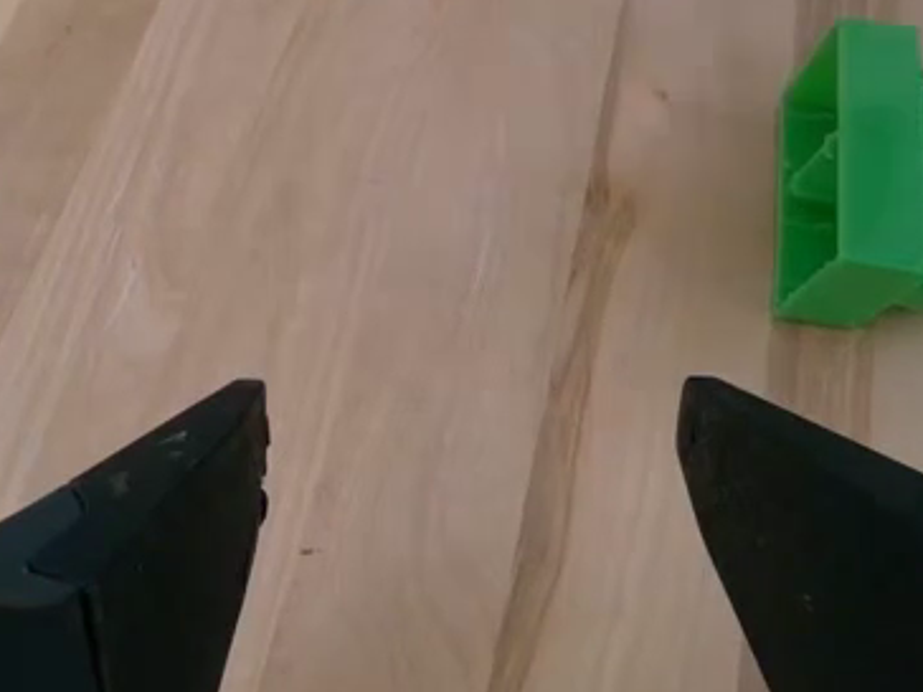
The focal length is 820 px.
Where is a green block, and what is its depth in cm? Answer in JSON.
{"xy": [891, 242], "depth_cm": 15.8}
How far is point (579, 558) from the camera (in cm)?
17.4
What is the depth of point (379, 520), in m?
0.183
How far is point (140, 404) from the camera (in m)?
0.201
